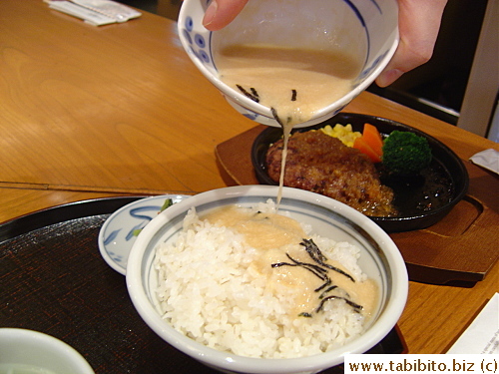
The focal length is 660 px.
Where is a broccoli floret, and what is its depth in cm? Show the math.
Position in the image: (405, 153)
Opposite edges: (383, 151), (430, 156)
Span in the image = √((430 − 383)² + (156 − 151)²) = 47 px
Physical span ≈ 3.9 cm
Depth = focal length × physical span ÷ span in the image = 660 × 3.9 ÷ 47 = 54.8 cm
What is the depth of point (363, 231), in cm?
41.5
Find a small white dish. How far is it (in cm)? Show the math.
Position in the image: (129, 228)
Opposite edges: (103, 257), (162, 194)
Span in the image = √((162 − 103)² + (257 − 194)²) = 86 px
Physical span ≈ 6.3 cm
Depth = focal length × physical span ÷ span in the image = 660 × 6.3 ÷ 86 = 48.3 cm
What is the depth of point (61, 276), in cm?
44.1
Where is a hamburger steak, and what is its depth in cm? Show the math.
Position in the image: (331, 172)
Opposite edges: (271, 145), (396, 211)
Span in the image = √((396 − 271)² + (211 − 145)²) = 141 px
Physical span ≈ 11.5 cm
Depth = focal length × physical span ÷ span in the image = 660 × 11.5 ÷ 141 = 53.8 cm
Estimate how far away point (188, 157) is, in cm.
57.7
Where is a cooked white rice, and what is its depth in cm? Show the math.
Position in the image: (243, 296)
Opposite edges: (155, 264), (360, 332)
Span in the image = √((360 − 155)² + (332 − 264)²) = 216 px
Physical span ≈ 12.6 cm
Depth = focal length × physical span ÷ span in the image = 660 × 12.6 ÷ 216 = 38.5 cm
